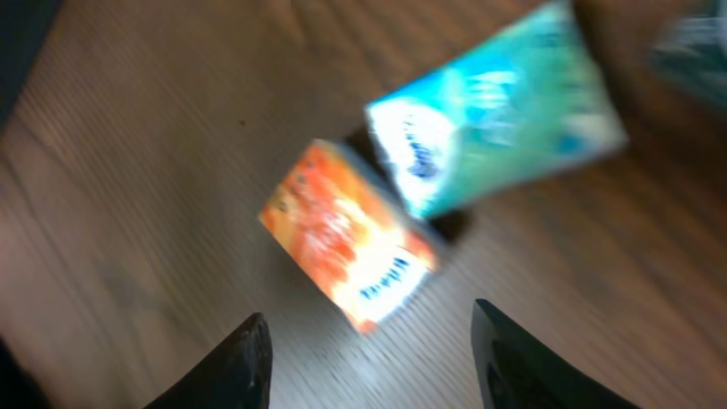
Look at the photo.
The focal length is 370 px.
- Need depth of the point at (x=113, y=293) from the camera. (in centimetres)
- 26.2 centimetres.
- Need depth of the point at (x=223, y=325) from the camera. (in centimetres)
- 22.3 centimetres.
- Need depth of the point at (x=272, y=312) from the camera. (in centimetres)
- 20.7 centimetres.
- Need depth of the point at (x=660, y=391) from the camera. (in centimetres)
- 13.9 centimetres.
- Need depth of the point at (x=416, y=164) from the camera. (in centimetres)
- 13.9 centimetres.
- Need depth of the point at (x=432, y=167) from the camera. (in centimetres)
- 13.6 centimetres.
